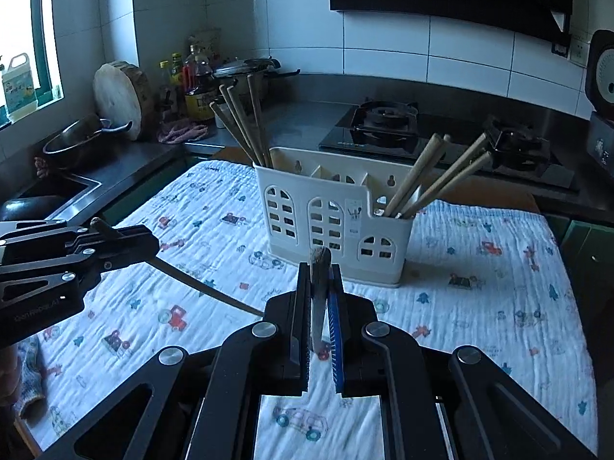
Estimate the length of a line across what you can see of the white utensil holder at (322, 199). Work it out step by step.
Actual span ≈ 18.5 cm
Edges: (263, 203), (411, 228)
Span in the image = √((411 - 263)² + (228 - 203)²) = 150 px
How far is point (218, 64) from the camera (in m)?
1.197
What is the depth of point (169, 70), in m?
0.964
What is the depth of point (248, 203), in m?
0.549
